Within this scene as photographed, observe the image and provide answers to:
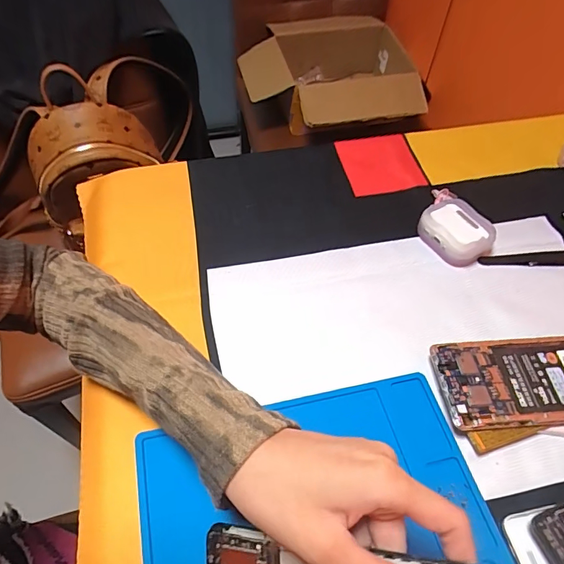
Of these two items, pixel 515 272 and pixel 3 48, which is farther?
pixel 3 48

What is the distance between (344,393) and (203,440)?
146mm

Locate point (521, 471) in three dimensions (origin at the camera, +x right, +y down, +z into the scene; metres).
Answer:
(0.171, 0.137, 0.295)

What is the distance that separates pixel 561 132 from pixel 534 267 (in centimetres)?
23.4

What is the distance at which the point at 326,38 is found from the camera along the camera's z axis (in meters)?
1.101

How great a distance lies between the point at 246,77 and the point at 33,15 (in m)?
0.560

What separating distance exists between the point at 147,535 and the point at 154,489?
3.0 cm

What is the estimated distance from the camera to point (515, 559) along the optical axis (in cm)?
26.0

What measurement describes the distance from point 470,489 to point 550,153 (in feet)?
1.476

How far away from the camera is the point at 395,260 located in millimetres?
418

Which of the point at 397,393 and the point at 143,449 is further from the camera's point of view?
the point at 397,393

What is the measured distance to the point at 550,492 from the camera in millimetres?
288

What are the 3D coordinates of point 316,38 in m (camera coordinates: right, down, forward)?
(0.079, -0.578, 1.097)

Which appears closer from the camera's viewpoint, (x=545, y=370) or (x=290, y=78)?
(x=545, y=370)

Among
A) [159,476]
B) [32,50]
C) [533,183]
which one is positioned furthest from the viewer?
[32,50]

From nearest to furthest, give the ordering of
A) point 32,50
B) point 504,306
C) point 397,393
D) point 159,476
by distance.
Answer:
point 159,476, point 397,393, point 504,306, point 32,50

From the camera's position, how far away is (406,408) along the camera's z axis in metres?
0.321

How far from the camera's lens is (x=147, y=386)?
24.3cm

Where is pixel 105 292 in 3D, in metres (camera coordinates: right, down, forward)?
(-0.125, 0.009, 0.296)

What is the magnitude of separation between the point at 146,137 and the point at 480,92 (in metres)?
0.896

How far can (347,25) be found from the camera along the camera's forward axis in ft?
3.802

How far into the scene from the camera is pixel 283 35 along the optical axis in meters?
1.097

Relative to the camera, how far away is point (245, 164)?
489mm
